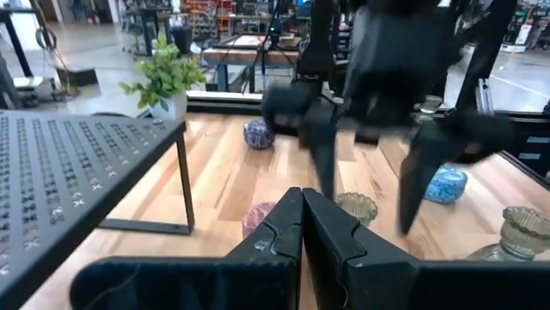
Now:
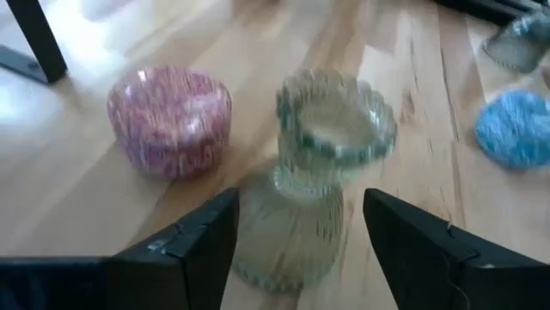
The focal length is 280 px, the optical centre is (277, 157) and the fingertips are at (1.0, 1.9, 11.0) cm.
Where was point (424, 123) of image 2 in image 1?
[390, 194]
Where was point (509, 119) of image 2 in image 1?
[435, 182]
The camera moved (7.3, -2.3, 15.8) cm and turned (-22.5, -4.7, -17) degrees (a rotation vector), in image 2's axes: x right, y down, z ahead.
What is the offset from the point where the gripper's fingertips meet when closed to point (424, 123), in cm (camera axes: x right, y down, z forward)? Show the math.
Same point in image 1: (390, 194)
Lens distortion: small
Without the rotation = (390, 194) rotated by (22.5, 4.7, 17) degrees = (418, 120)
Shift in x = 418 - 424 = -6 px, too small to triangulate
Depth by eye ≈ 24.6 cm
Right of the camera ≈ 13.1 cm
Down from the camera ≈ -3.0 cm
From the fingertips = (right, down, depth) - fingertips = (13.1, -3.0, 24.6) - (1.0, 1.9, 11.0) = (12.1, -4.9, 13.6) cm
Between the fingers? no
